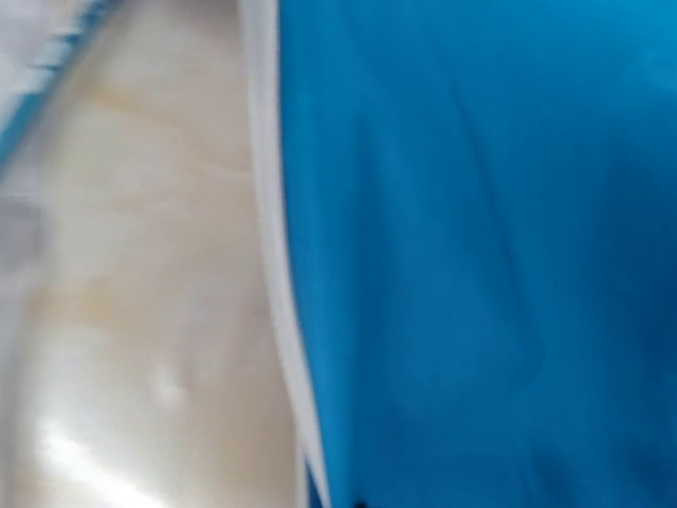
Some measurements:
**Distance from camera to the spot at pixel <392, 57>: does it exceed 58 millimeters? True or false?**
true

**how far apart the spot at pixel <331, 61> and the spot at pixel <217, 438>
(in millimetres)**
~106 millimeters

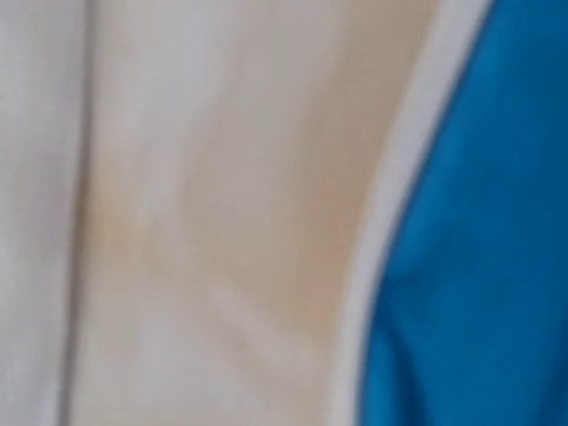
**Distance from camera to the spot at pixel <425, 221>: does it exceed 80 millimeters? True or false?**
true

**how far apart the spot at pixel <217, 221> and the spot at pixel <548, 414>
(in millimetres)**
~36 millimeters

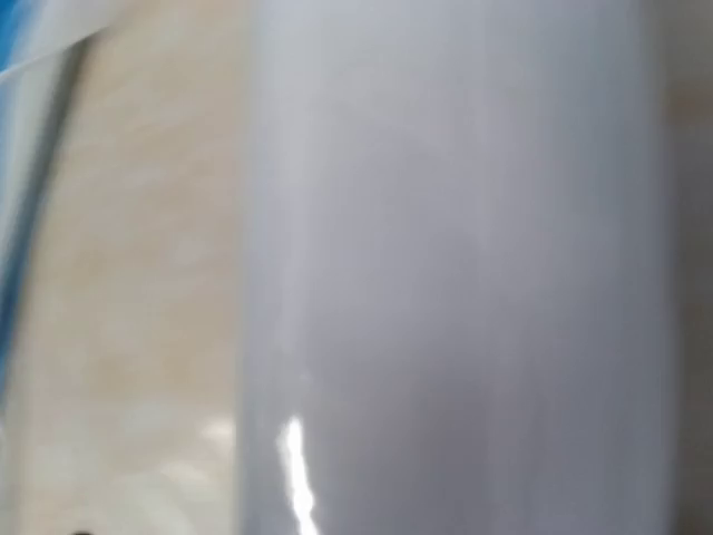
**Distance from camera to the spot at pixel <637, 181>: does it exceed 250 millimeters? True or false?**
false

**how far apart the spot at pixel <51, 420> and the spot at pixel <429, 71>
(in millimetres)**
~196 millimeters

